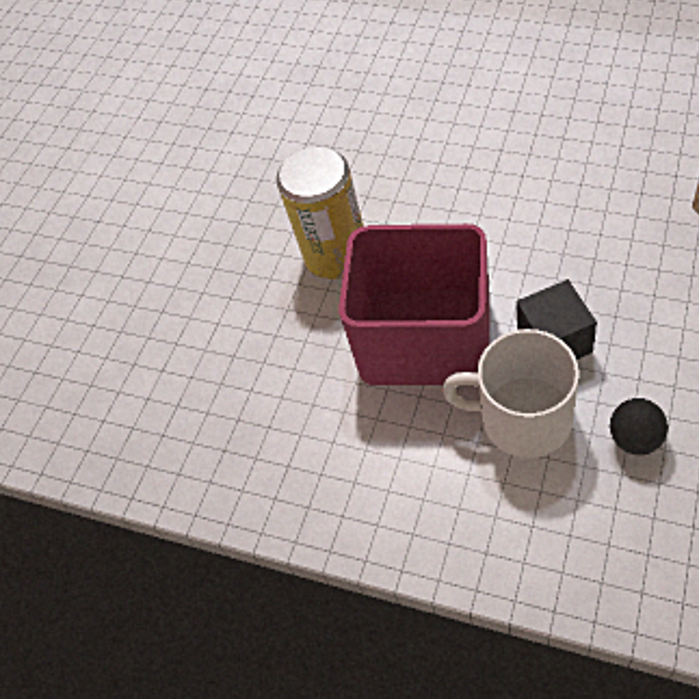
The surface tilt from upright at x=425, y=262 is 0 deg.
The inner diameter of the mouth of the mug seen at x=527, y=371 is 74 mm.
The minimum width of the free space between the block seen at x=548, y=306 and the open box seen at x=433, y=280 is 25 mm.
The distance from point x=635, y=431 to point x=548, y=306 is 132 mm.
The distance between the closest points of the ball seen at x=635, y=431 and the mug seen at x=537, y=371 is 30 mm.
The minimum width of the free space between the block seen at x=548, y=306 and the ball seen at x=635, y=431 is 66 mm.
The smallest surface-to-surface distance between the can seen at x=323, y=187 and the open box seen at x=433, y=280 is 31 mm.
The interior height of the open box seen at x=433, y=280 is 94 mm.
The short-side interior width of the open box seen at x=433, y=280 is 95 mm.
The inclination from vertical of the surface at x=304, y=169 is 90 deg.
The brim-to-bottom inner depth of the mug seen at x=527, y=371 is 76 mm.
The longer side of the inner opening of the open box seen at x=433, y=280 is 110 mm.
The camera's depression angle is 57 deg.
